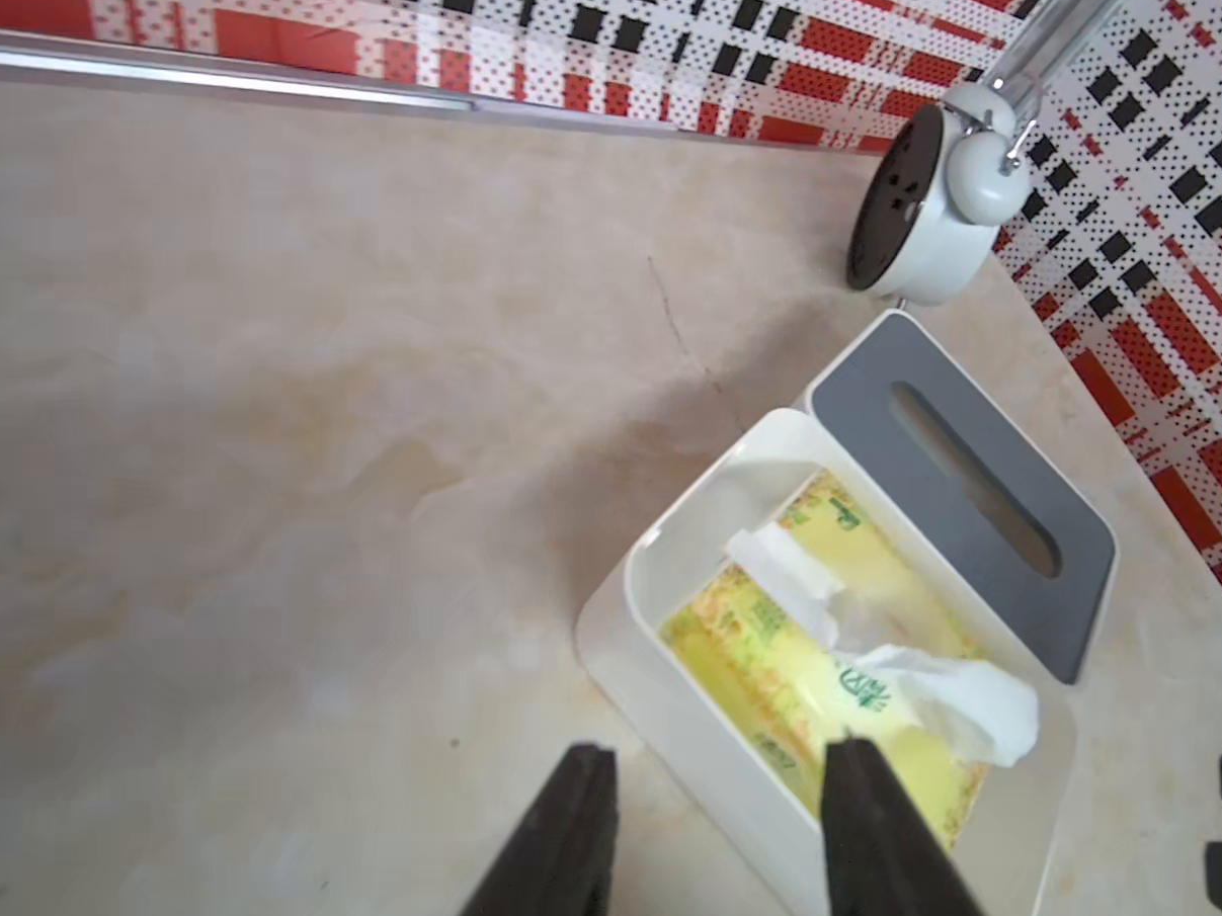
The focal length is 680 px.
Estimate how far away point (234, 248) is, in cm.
28.8
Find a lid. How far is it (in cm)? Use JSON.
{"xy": [956, 465], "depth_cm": 35.2}
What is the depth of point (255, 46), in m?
0.367
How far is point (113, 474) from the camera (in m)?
0.228
